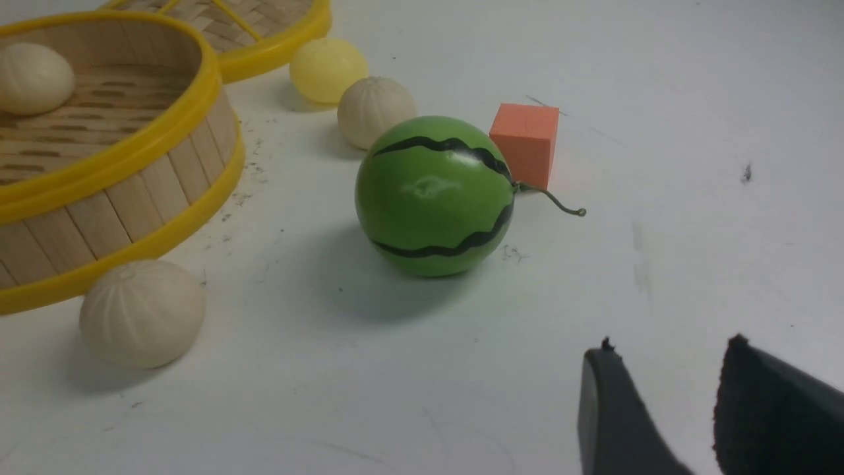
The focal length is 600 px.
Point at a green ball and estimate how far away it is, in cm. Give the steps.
Location: (434, 194)
Endpoints: (384, 132), (485, 257)
Size in the image = √((485 - 384)² + (257 - 132)²) = 161 px
Physical size ≈ 7.2 cm
Depth = focal length × physical size / size in the image = 600 × 7.2 / 161 = 26.8 cm
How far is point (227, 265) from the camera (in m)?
0.314
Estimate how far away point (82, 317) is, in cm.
25.5
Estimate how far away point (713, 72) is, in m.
0.417
